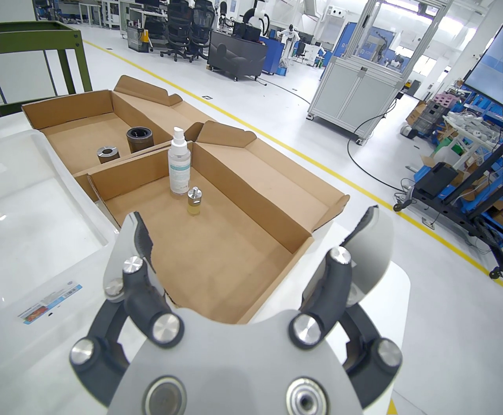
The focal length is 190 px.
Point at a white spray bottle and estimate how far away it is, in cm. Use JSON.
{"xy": [179, 161], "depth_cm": 33.2}
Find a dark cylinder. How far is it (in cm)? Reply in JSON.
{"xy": [137, 139], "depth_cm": 38.0}
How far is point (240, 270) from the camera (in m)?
0.311
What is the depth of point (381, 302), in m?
0.322
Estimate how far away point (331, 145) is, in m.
2.297
